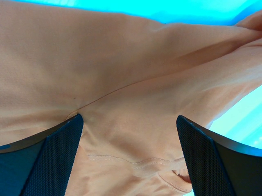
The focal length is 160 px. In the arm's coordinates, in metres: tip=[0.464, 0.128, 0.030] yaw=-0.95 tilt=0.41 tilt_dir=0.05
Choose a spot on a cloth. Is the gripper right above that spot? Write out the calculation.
Cloth: pixel (123, 69)
Where the gripper would land: (127, 114)
Gap right in the image ≈ -0.003 m
Gap up in the image ≈ 0.044 m
Image right, in the arm's axes = (cos(yaw), sin(yaw)) = (cos(-0.95), sin(-0.95)) = (0.582, -0.813)
Image up, in the arm's axes = (-sin(yaw), cos(yaw)) = (0.813, 0.582)
Move = gap right × image right + gap up × image up = -0.003 × (0.582, -0.813) + 0.044 × (0.813, 0.582) = (0.034, 0.028) m
Goal = tip + move = (0.464, 0.128) + (0.034, 0.028) = (0.498, 0.156) m
Distance to move = √(0.034² + 0.028²) = 0.044 m
Lined up (within 0.02 m)? 0.044 ≥ 0.02, so no
